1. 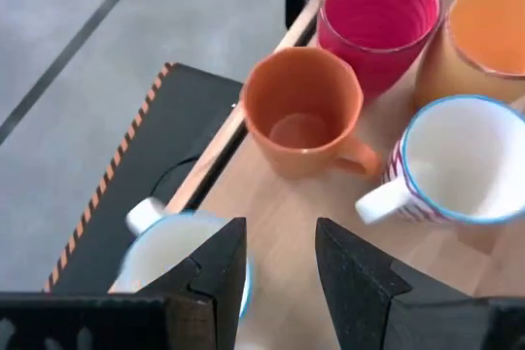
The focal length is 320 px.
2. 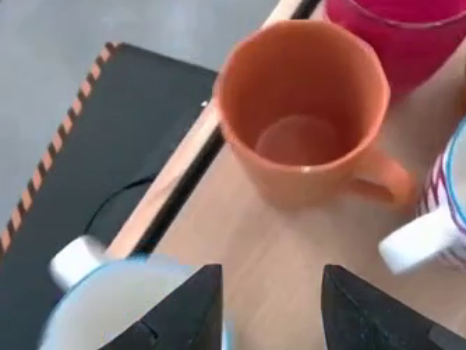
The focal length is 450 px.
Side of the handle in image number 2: right.
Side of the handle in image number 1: right.
